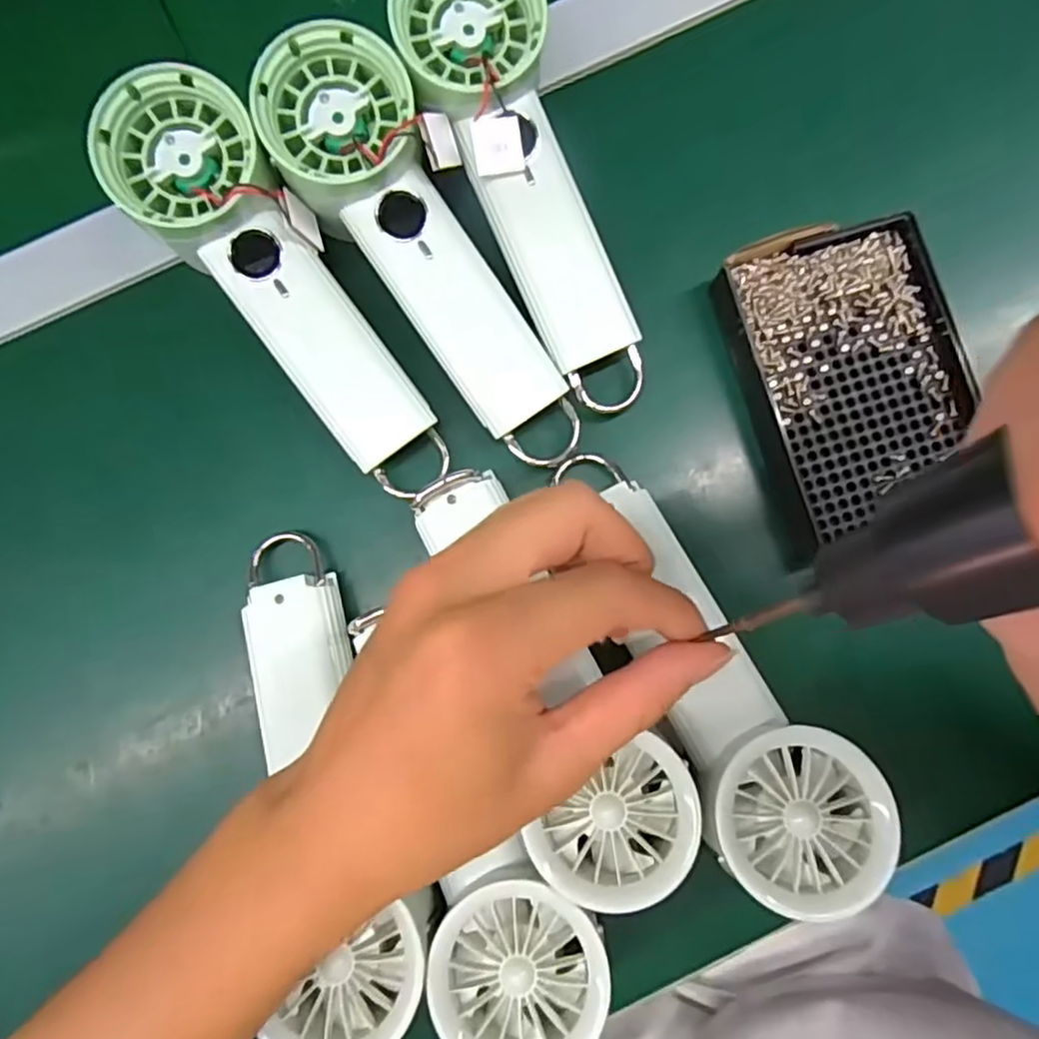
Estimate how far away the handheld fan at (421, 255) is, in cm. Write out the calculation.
Opposite edges: (279, 34), (577, 445)
Physical size ≈ 22.1 cm
Size in pixels = √((577 − 279)² + (445 − 34)²) = 508 px
Focal length ≈ 650 px
Distance from the camera = focal length × physical size / size in pixels = 650 × 22.1 / 508 = 28.3 cm
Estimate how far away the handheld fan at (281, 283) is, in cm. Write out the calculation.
Opposite edges: (123, 73), (387, 490)
Physical size ≈ 21.2 cm
Size in pixels = √((387 − 123)² + (490 − 73)²) = 494 px
Distance from the camera = focal length × physical size / size in pixels = 650 × 21.2 / 494 = 27.9 cm
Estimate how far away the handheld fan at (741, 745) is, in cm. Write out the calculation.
Opposite edges: (552, 478), (890, 881)
Physical size ≈ 21.1 cm
Size in pixels = √((890 − 552)² + (881 − 478)²) = 526 px
Distance from the camera = focal length × physical size / size in pixels = 650 × 21.1 / 526 = 26.1 cm
